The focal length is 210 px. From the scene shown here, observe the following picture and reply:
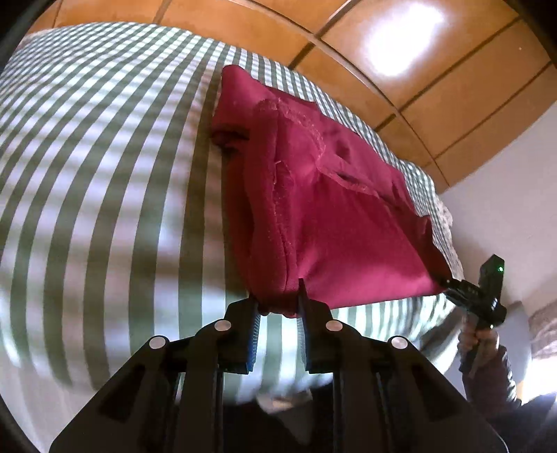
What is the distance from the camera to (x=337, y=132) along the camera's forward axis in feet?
0.971

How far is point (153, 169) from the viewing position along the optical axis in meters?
0.142

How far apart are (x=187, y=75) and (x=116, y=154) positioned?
0.601 feet

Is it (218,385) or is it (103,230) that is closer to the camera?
(218,385)

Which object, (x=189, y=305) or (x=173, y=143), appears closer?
(x=189, y=305)

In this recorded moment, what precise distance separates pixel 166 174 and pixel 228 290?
10.1cm

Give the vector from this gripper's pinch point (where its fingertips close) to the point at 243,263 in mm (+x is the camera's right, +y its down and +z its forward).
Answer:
(-23, -15, 15)

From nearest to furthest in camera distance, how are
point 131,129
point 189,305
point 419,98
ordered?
point 189,305 < point 131,129 < point 419,98

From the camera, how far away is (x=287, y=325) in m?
0.151

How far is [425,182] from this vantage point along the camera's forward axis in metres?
0.750

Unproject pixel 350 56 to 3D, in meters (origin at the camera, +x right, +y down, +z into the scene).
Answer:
(0.196, -0.478, 0.406)

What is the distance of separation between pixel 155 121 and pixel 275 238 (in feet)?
0.551

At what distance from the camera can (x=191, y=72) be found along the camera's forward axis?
0.749 ft

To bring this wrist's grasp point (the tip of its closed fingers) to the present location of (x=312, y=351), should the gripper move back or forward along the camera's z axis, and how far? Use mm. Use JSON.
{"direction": "back", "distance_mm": 61}

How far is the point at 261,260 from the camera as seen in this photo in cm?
11.7

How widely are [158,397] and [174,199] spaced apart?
0.130 metres

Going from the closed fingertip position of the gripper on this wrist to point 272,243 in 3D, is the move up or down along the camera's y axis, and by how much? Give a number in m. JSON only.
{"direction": "up", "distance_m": 0.030}

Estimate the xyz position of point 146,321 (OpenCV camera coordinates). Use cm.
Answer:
(-7.4, 4.9, 9.8)

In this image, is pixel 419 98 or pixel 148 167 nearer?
pixel 148 167

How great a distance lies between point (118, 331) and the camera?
0.085 metres

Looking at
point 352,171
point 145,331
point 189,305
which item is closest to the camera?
point 145,331

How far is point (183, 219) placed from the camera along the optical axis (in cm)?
14.1

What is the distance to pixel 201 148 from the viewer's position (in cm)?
17.9

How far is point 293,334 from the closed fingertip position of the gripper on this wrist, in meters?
0.048

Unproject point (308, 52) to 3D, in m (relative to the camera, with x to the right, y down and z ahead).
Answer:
(0.082, -0.469, 0.401)

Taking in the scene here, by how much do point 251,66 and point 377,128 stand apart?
0.515 meters

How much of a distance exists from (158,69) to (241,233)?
265 millimetres
